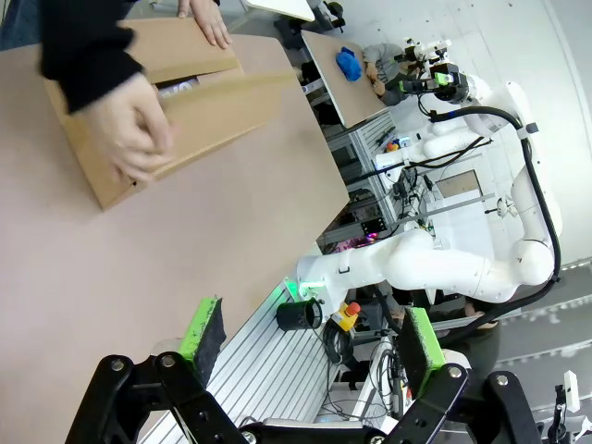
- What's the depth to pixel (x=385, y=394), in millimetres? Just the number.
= 1071
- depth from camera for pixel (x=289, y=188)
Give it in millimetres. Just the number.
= 835
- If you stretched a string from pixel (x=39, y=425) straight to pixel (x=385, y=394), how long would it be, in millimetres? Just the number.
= 1082
